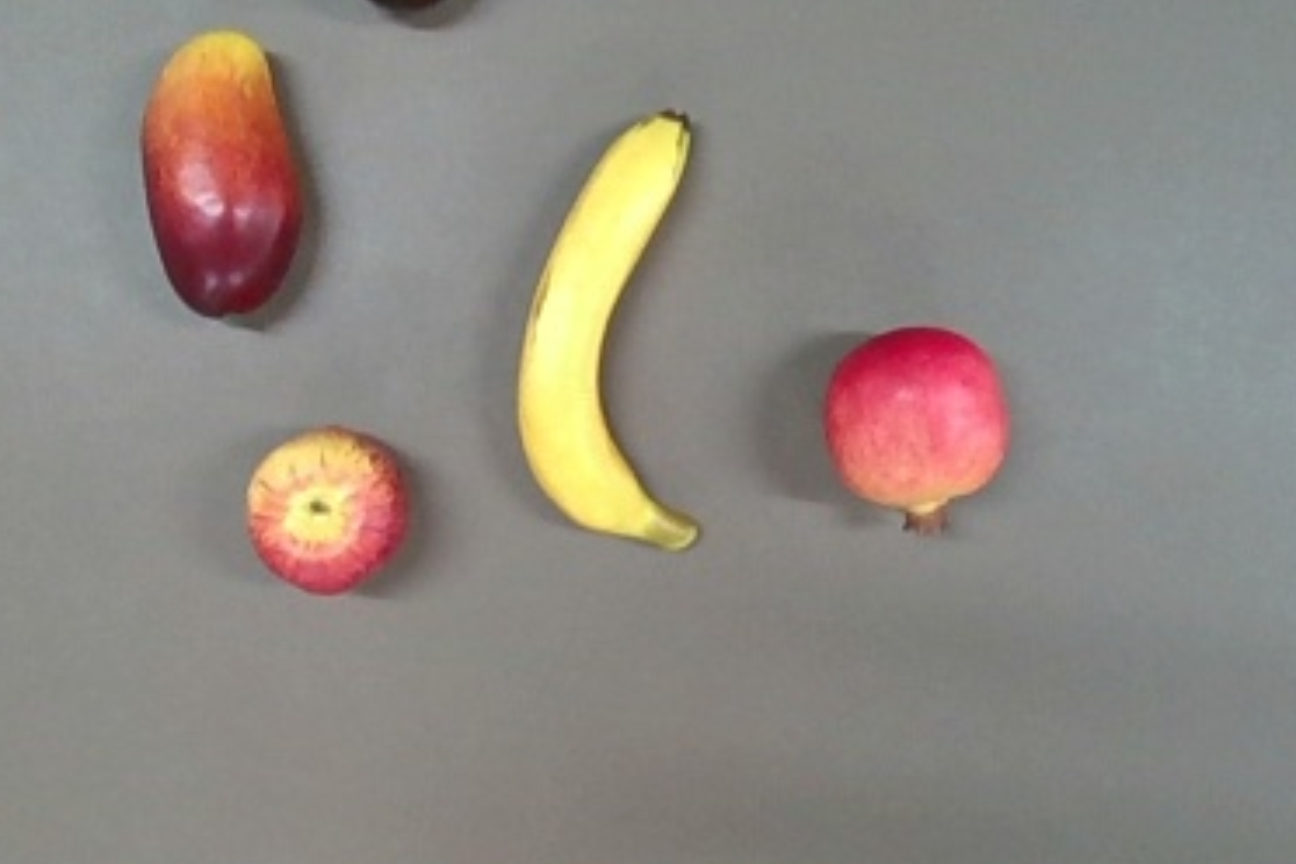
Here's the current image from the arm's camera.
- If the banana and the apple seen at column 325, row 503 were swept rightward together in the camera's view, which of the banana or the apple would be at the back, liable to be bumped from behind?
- The apple
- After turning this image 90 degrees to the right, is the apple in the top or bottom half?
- Top
